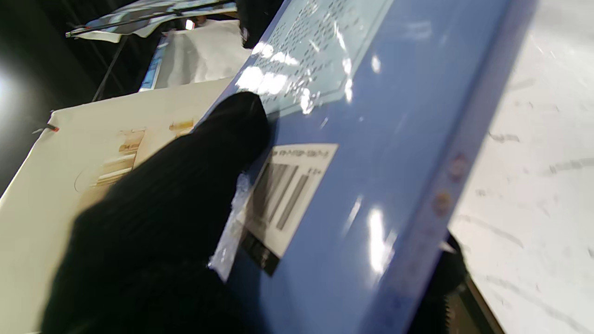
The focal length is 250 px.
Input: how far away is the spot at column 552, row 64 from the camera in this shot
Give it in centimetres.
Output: 21.7 centimetres
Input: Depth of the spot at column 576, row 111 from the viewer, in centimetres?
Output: 20.7 centimetres
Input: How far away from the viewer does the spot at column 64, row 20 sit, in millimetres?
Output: 3262 millimetres
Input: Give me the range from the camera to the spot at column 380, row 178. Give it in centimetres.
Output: 6.1 centimetres
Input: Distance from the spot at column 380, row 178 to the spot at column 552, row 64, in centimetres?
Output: 28.0 centimetres
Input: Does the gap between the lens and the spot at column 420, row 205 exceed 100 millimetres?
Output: no
